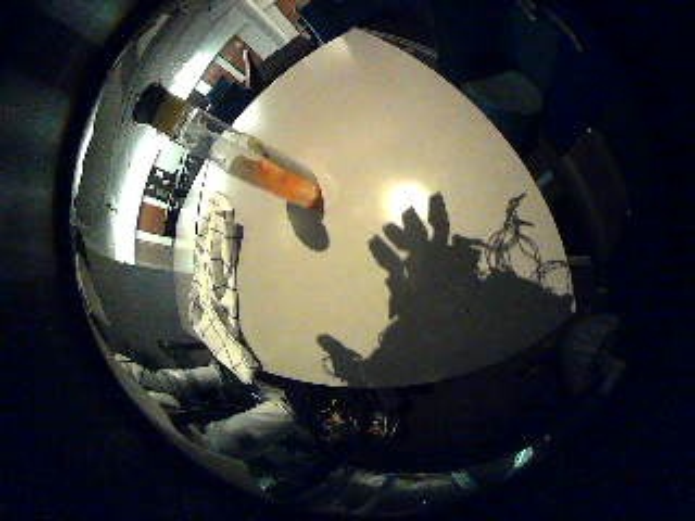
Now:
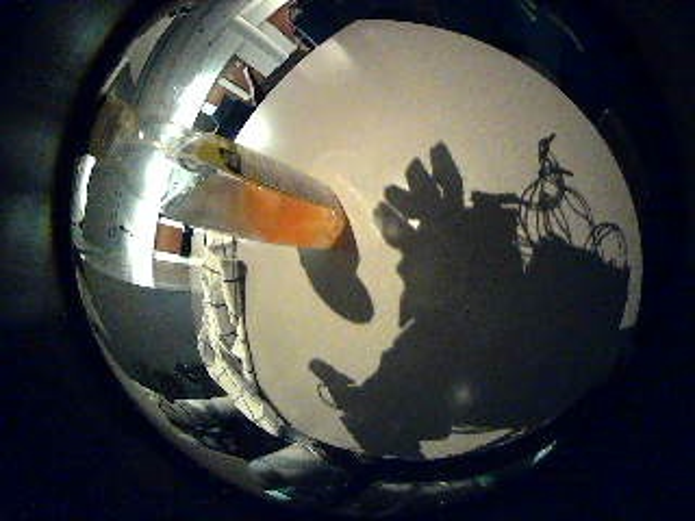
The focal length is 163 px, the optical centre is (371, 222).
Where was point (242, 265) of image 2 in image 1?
[239, 226]
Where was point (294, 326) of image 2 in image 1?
[278, 264]
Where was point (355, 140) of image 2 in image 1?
[332, 142]
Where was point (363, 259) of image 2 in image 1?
[327, 214]
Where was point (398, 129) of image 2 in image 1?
[358, 138]
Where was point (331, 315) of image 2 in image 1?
[304, 250]
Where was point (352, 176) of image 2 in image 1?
[327, 166]
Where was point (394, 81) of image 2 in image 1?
[365, 101]
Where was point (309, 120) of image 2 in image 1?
[303, 121]
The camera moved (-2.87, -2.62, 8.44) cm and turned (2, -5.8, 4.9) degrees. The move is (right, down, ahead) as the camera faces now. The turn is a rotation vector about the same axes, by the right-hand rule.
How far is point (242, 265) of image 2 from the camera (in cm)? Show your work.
Match in image 1: (239, 226)
Lens distortion: too large to triangulate
Estimated depth ≈ 21.1 cm
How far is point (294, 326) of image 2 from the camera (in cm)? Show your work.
Match in image 1: (278, 264)
Lens distortion: too large to triangulate
Estimated depth ≈ 13.5 cm
